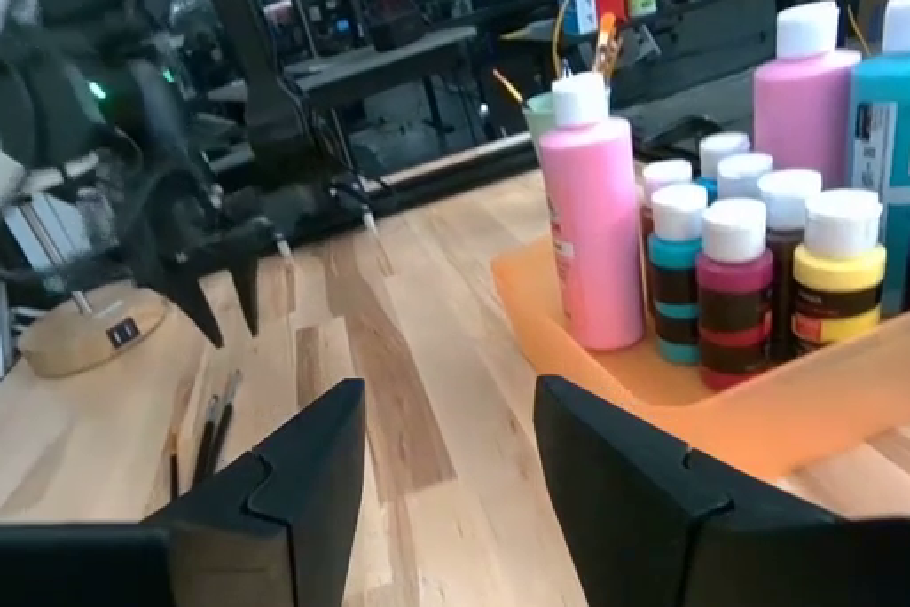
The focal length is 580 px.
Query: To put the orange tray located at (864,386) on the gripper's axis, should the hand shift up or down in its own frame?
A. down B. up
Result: A
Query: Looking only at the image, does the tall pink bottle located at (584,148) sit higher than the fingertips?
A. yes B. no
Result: A
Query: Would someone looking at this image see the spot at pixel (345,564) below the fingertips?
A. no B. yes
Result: B
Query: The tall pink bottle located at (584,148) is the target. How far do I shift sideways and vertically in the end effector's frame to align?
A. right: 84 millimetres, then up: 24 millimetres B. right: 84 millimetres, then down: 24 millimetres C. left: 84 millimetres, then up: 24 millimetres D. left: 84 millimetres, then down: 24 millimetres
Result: A
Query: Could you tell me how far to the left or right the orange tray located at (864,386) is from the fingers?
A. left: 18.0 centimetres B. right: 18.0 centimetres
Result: B
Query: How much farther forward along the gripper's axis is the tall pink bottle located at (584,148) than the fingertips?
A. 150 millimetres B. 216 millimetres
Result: B
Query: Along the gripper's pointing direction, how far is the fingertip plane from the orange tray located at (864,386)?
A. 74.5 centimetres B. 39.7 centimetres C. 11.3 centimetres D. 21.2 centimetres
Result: C
